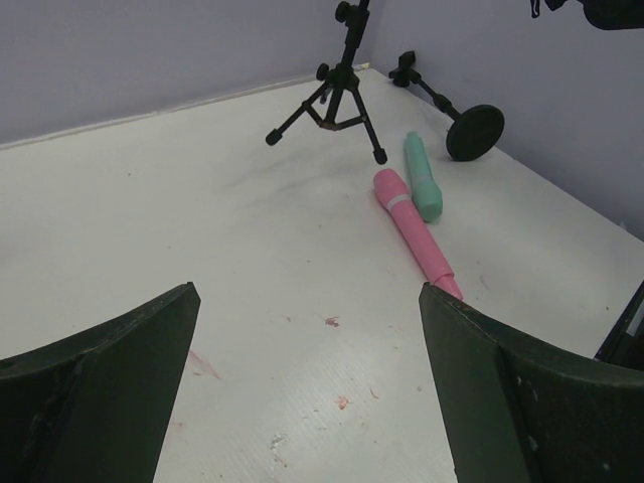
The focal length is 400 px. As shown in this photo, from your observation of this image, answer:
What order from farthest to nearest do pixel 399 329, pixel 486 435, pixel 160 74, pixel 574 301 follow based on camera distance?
pixel 160 74 → pixel 574 301 → pixel 399 329 → pixel 486 435

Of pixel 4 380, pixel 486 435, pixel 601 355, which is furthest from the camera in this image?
pixel 601 355

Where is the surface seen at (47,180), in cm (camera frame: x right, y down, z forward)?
(-36.6, -8.7, 51.5)

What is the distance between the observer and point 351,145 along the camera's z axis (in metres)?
0.710

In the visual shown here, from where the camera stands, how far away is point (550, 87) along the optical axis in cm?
72.4

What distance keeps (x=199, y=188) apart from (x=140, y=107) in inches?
8.74

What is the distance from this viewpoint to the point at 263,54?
0.759 meters

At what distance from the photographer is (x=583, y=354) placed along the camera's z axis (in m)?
0.490

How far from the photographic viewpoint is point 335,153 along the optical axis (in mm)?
683

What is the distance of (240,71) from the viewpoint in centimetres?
75.0

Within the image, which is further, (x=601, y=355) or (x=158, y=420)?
(x=601, y=355)

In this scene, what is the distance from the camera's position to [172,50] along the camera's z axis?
631mm

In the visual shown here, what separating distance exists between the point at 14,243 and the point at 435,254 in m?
0.503

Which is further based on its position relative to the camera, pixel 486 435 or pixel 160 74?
pixel 160 74

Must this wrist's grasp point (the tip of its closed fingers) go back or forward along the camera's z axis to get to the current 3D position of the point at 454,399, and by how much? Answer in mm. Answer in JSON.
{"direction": "back", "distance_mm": 36}

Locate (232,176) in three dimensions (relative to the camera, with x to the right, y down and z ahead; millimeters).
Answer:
(-137, -104, 591)

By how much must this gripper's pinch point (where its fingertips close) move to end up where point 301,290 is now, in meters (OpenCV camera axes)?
(-0.022, 0.034, 0.326)

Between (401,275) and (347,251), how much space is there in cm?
7.9

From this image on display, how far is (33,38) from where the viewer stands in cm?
50.1

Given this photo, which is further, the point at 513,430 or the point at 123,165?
the point at 123,165

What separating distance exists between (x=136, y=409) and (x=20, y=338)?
368 mm

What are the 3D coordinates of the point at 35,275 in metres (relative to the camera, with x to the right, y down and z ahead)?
(-0.313, 0.031, 0.422)

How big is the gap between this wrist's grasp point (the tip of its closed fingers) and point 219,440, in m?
0.267

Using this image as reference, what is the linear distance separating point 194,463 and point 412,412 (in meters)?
0.211

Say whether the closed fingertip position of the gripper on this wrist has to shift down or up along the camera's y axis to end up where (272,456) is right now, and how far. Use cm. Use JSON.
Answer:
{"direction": "down", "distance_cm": 16.8}

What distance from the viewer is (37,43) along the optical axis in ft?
1.661

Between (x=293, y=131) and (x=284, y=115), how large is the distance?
5.4cm
